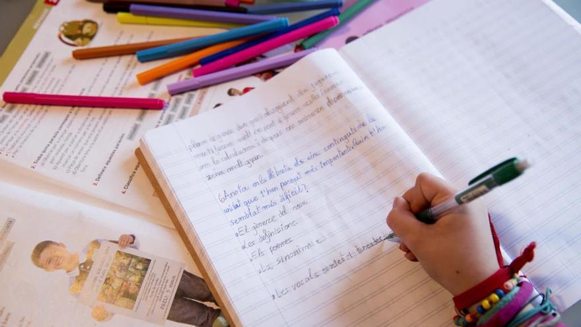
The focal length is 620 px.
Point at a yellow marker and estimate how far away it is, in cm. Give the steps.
Pixel: (171, 21)
Edge pixels: (117, 17), (243, 25)
Size in pixels = sqrt((243 - 117)^2 + (25 - 17)^2) = 126 px
Actual size ≈ 12.2 cm
Distance = focal length * actual size / size in pixels = 620 * 12.2 / 126 = 60.0 cm
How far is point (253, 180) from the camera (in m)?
0.51
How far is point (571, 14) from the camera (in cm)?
57.4
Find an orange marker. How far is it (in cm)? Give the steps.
Pixel: (185, 61)
Edge pixels: (138, 80), (251, 37)
Size in pixels = sqrt((251 - 138)^2 + (80 - 37)^2) = 121 px
Actual size ≈ 11.2 cm
Distance = focal length * actual size / size in pixels = 620 * 11.2 / 121 = 57.4 cm
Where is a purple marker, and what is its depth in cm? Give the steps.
Pixel: (235, 72)
Edge pixels: (168, 90), (315, 49)
Size in pixels = sqrt((315 - 168)^2 + (90 - 49)^2) = 153 px
Actual size ≈ 14.0 cm
Distance = focal length * actual size / size in pixels = 620 * 14.0 / 153 = 56.7 cm
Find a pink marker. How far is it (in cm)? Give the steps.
Pixel: (266, 46)
Edge pixels: (193, 74), (337, 18)
Size in pixels = sqrt((337 - 193)^2 + (74 - 18)^2) = 155 px
Actual size ≈ 14.3 cm
Distance = focal length * actual size / size in pixels = 620 * 14.3 / 155 = 57.2 cm
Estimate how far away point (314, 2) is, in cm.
59.4
